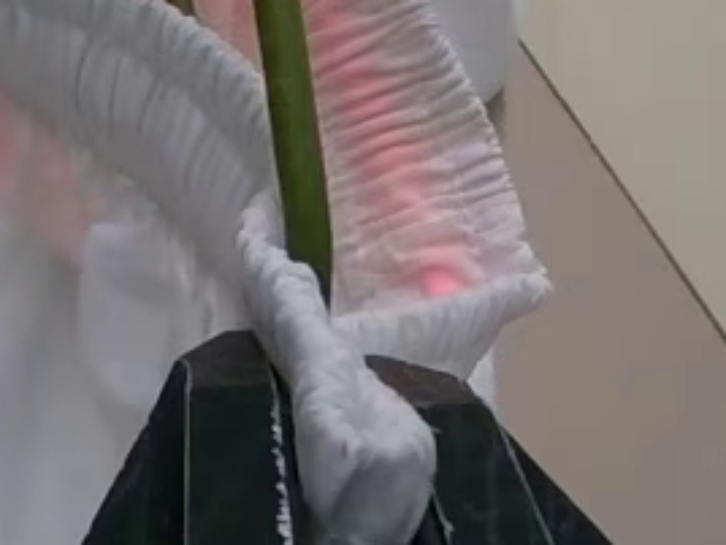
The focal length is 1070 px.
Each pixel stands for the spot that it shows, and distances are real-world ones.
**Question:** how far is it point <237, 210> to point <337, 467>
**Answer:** 4.6 cm

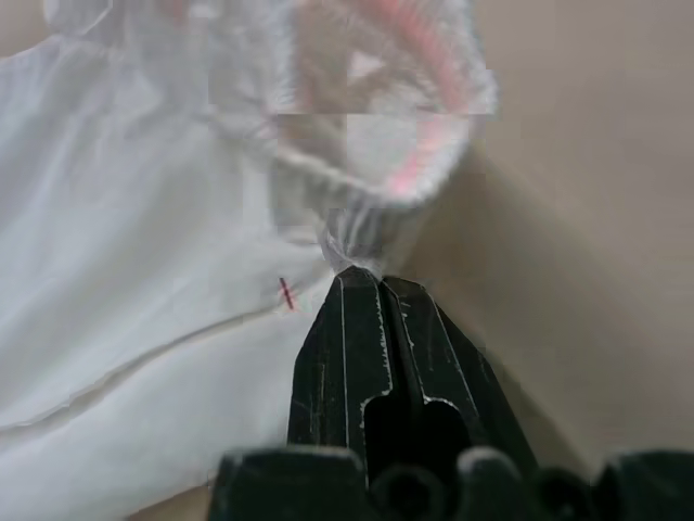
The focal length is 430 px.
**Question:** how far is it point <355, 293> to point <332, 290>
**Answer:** 0.4 cm

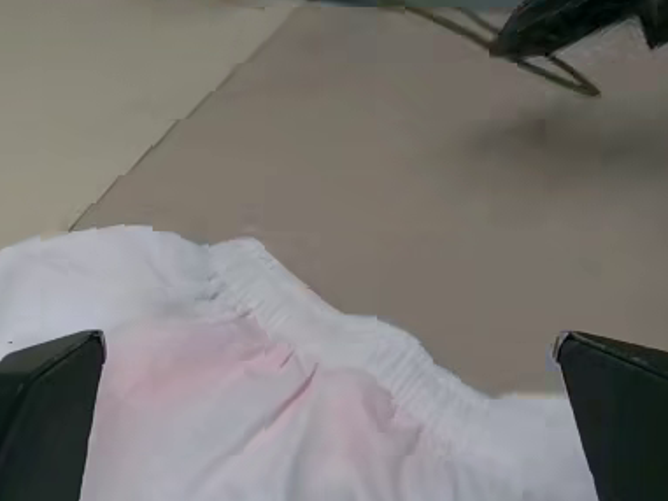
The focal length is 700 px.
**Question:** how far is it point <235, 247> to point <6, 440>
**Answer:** 25.7 cm

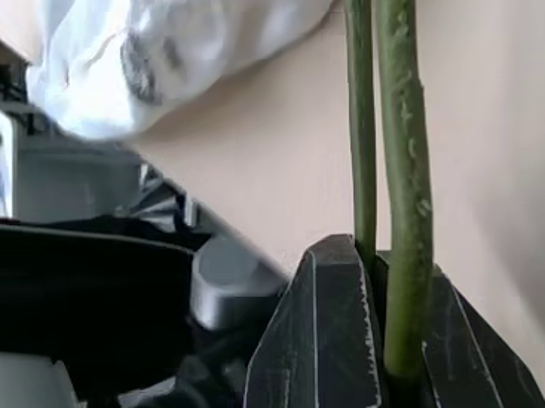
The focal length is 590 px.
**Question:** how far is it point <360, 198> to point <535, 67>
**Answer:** 5.2 cm

